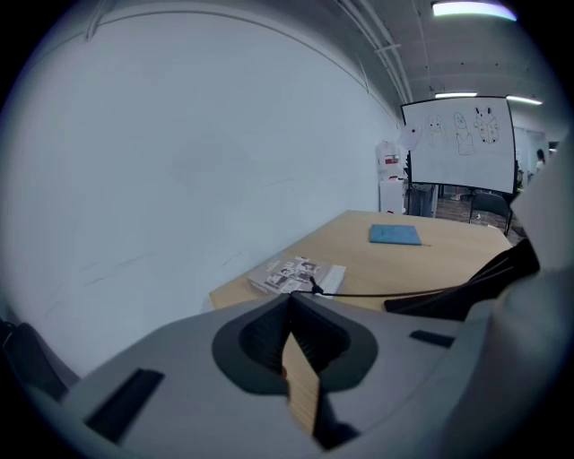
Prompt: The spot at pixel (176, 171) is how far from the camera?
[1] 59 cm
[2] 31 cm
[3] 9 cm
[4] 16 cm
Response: 2

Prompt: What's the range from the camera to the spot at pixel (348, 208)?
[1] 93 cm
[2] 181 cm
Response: 1

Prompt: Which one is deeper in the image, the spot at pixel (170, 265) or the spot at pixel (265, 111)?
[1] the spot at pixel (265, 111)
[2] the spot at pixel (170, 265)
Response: 1

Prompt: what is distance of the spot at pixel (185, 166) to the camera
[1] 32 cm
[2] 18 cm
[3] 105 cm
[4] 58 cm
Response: 1

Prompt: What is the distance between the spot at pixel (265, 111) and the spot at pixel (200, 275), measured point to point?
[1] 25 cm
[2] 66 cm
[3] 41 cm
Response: 2

